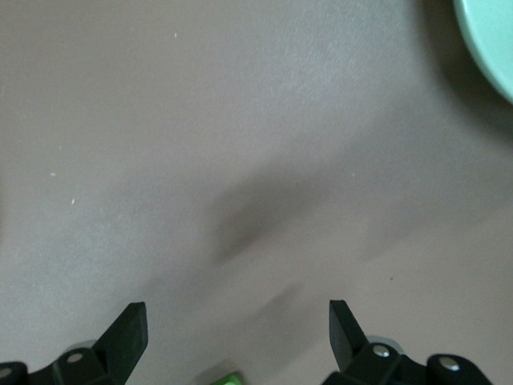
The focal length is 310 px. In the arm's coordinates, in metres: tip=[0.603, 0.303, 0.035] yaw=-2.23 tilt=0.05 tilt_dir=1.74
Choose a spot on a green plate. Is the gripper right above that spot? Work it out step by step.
Green plate: pixel (485, 20)
Where the gripper would land: (243, 276)
Error right in the image ≈ 0.133 m
Error up in the image ≈ 0.149 m
Image right, in the arm's axes = (cos(yaw), sin(yaw)) = (cos(-2.23), sin(-2.23)) = (-0.612, -0.790)
Image up, in the arm's axes = (-sin(yaw), cos(yaw)) = (0.790, -0.612)
Move = error right × image right + error up × image up = 0.133 × (-0.612, -0.790) + 0.149 × (0.790, -0.612) = (0.036, -0.196) m
New position = tip + move = (0.603, 0.303) + (0.036, -0.196) = (0.639, 0.107) m
Distance to move = √(0.036² + (-0.196)²) = 0.199 m
Lined up (within 0.02 m)? 0.199 ≥ 0.02, so no
